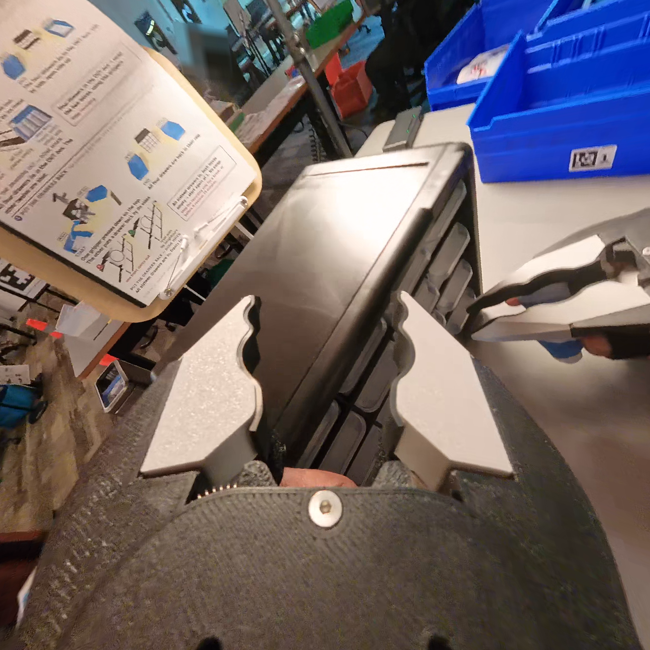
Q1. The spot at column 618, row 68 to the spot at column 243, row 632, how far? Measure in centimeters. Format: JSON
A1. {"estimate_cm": 69.0}

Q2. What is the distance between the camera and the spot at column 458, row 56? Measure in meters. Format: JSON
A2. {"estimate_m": 0.661}

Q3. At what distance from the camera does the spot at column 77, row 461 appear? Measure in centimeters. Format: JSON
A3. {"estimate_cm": 216.2}

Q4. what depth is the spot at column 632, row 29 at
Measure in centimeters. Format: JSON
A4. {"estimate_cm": 36.0}

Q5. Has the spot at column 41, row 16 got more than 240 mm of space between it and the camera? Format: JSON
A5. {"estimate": true}

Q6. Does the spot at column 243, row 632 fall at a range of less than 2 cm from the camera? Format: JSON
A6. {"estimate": false}

